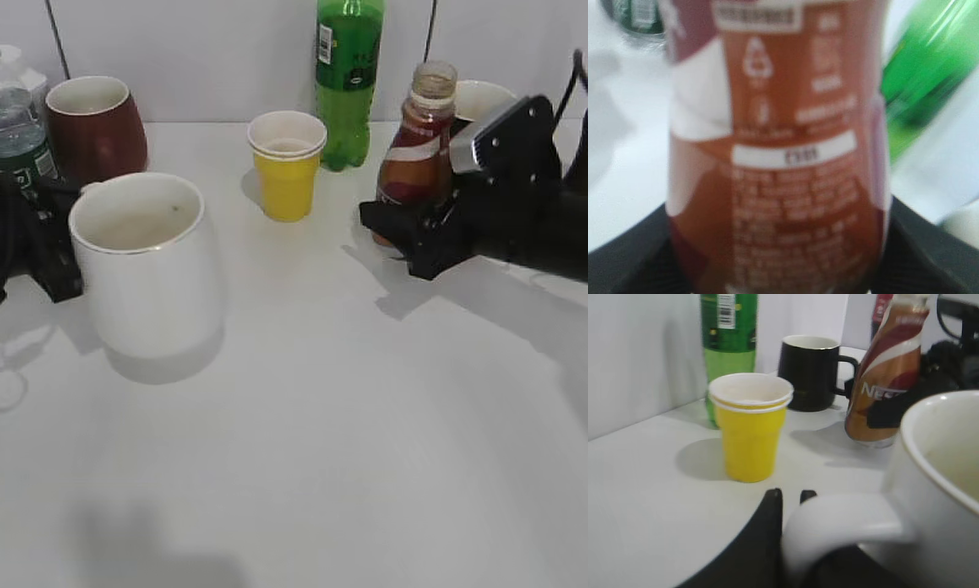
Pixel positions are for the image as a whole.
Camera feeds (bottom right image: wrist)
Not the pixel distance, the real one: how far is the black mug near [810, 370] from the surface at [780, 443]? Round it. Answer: Roughly 11 cm
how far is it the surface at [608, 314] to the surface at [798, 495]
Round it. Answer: Roughly 25 cm
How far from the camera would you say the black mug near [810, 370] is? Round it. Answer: Roughly 39 cm
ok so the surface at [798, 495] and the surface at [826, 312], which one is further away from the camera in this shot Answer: The surface at [826, 312]
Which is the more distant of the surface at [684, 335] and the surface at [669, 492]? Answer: The surface at [684, 335]
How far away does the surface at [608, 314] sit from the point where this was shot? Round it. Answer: Roughly 29 cm
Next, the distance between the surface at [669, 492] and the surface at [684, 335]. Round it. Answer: Roughly 21 cm
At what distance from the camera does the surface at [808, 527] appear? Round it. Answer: Roughly 7 cm
